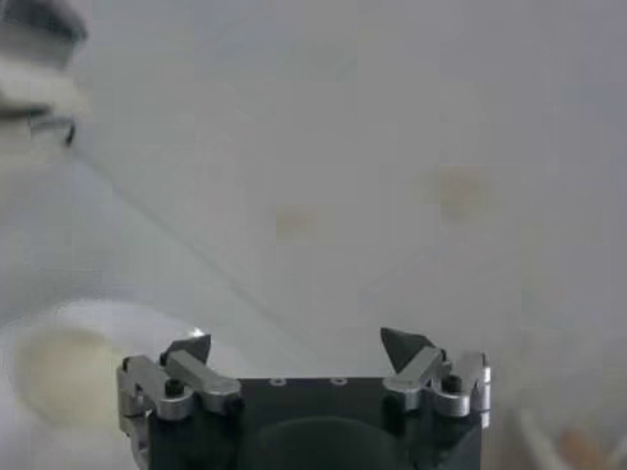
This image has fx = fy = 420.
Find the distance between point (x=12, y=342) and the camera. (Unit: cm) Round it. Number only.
31
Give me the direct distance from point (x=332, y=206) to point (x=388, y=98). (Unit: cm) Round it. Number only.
16
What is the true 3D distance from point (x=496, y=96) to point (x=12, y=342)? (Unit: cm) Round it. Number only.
59
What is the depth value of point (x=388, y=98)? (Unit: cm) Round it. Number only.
58
